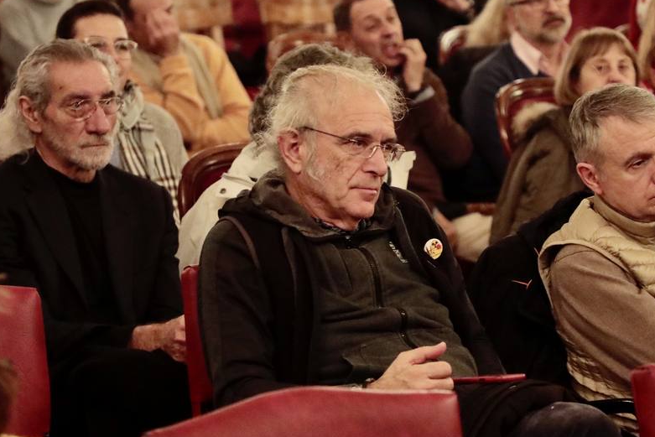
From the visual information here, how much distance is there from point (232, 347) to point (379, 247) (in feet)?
1.26

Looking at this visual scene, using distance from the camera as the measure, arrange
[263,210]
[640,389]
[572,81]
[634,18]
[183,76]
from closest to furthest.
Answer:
[640,389] < [263,210] < [572,81] < [183,76] < [634,18]

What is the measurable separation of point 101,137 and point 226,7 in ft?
23.1

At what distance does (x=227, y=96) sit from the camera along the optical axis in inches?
220

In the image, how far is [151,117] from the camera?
439 centimetres

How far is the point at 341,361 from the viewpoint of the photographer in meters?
2.72

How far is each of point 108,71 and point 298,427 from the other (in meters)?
1.71

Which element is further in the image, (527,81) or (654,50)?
(654,50)

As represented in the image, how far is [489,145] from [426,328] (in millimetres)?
2587

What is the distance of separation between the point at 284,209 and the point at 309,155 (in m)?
0.13

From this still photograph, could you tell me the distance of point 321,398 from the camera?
6.81 ft

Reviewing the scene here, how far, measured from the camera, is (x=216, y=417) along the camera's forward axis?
200 centimetres

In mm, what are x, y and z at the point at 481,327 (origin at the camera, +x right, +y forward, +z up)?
(304, 2923, -215)

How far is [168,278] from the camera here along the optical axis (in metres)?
3.41

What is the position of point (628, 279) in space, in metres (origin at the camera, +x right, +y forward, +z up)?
(0.59, 2.90, -0.12)

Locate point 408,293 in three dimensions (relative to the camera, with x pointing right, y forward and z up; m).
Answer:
(0.15, 2.82, -0.14)

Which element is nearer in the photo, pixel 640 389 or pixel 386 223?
pixel 640 389

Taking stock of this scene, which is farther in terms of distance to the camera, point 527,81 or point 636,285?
point 527,81

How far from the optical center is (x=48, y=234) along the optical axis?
325cm

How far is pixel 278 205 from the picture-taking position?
2743 millimetres

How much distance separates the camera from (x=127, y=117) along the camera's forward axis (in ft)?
14.1

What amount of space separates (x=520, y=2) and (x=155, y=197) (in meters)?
2.87

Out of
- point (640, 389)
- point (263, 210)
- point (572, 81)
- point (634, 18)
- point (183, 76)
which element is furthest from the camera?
point (634, 18)
